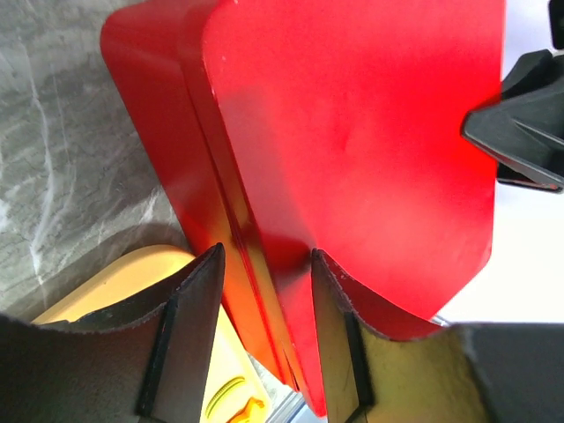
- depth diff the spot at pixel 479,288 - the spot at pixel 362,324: 64.1 centimetres
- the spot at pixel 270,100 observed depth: 11.4 centimetres
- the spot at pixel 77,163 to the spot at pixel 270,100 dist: 8.0 centimetres
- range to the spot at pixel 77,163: 13.3 centimetres
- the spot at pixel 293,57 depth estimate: 11.5 centimetres
